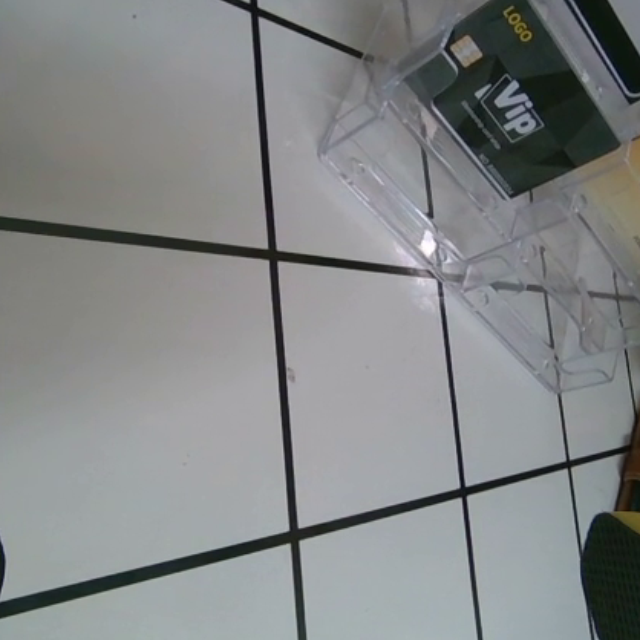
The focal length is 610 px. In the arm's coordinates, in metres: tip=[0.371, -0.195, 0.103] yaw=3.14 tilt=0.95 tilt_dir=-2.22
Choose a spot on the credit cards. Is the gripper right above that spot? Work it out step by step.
Credit cards: at (510, 107)
Where the gripper would land: (65, 509)
Gap right in the picture ≈ 0.151 m
Gap up in the picture ≈ 0.157 m
Picture right, in the arm's axes = (cos(yaw), sin(yaw)) = (cos(3.14), sin(3.14)) = (-1.000, 0.002)
Picture up, in the arm's axes = (-sin(yaw), cos(yaw)) = (-0.002, -1.000)
Move = gap right * picture right + gap up * picture up = 0.151 * (-1.000, 0.002) + 0.157 * (-0.002, -1.000) = (-0.151, -0.157) m
New position = tip + move = (0.371, -0.195) + (-0.151, -0.157) = (0.220, -0.352) m
Length of the move = sqrt((-0.151)^2 + (-0.157)^2) = 0.218 m
Lined up (within 0.02 m)? 0.218 >= 0.02, so no
